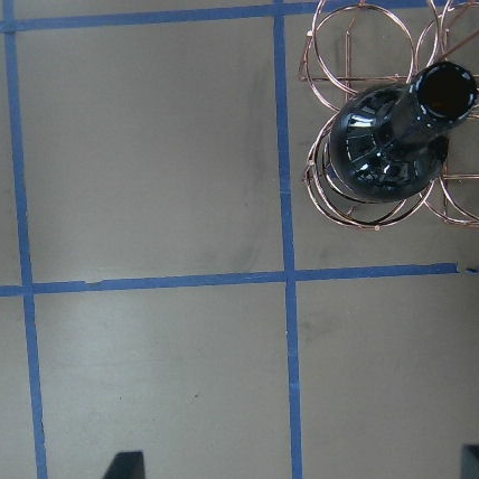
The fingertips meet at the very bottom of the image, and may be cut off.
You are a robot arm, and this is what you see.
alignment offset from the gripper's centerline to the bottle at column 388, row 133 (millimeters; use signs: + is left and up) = (-55, 119)
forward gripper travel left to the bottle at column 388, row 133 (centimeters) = 12.3
